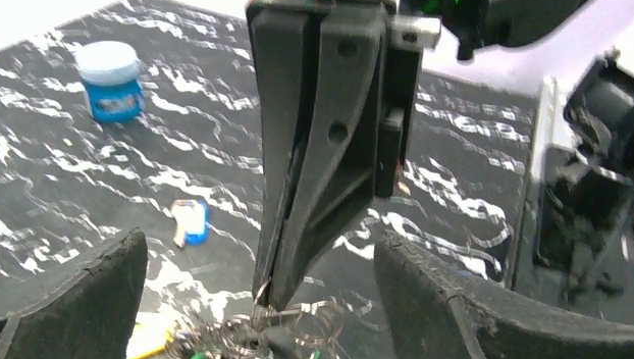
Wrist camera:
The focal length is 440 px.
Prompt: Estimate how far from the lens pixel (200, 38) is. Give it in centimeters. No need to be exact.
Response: 68

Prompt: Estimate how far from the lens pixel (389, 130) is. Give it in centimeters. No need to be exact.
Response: 20

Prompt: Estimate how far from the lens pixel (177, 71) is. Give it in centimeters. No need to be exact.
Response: 59

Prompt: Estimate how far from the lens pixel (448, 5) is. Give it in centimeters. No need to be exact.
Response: 25

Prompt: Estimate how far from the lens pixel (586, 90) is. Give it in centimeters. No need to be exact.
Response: 40

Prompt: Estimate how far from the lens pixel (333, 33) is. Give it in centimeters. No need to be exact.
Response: 16

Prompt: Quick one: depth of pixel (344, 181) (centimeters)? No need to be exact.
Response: 20

